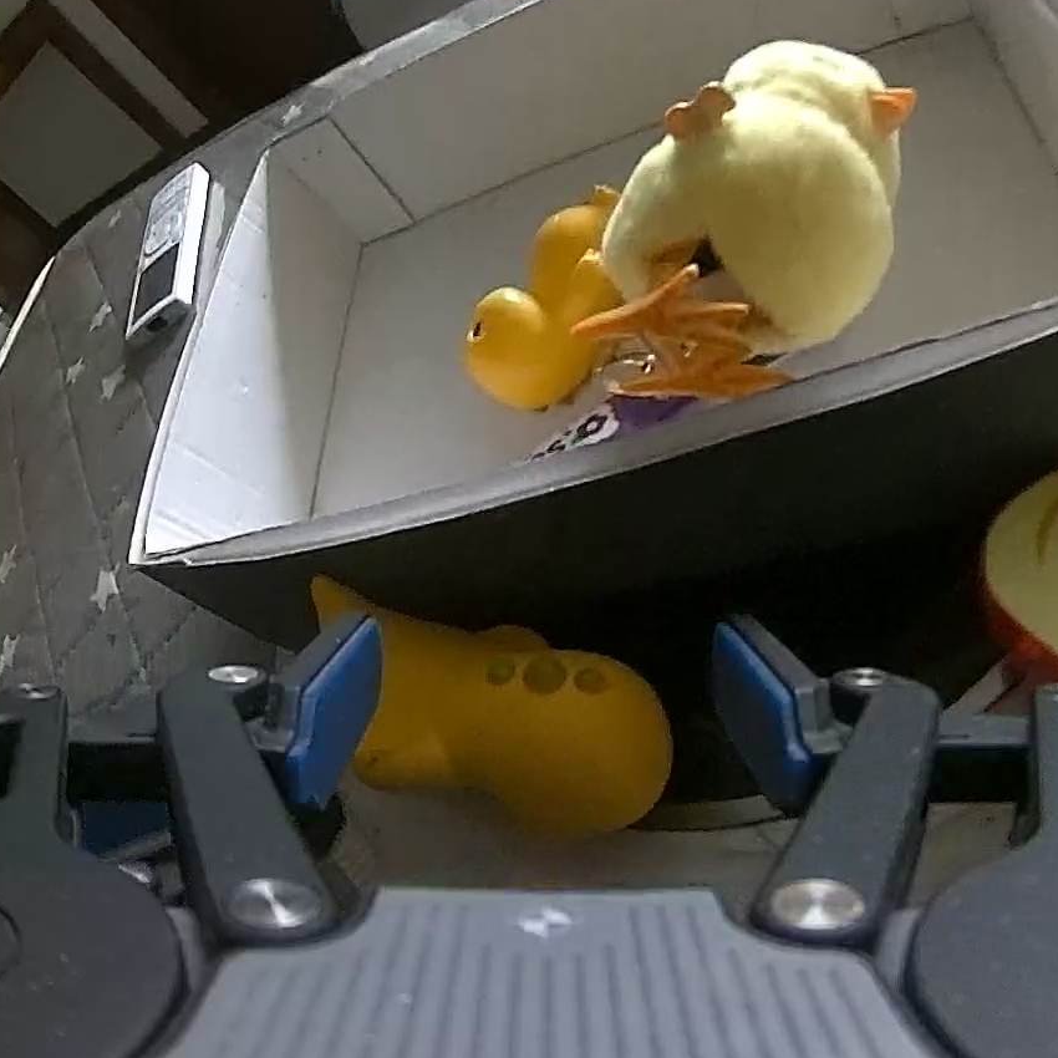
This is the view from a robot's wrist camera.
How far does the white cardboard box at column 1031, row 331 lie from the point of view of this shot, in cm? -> Maybe 15 cm.
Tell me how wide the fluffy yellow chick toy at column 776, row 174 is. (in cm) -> 6 cm wide.
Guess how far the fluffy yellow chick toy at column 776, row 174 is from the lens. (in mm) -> 169 mm from the camera.
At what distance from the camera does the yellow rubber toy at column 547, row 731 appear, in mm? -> I'd say 185 mm.
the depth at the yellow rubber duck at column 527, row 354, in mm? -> The depth is 268 mm.
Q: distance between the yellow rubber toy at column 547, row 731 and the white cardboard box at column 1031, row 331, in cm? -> I'd say 12 cm.
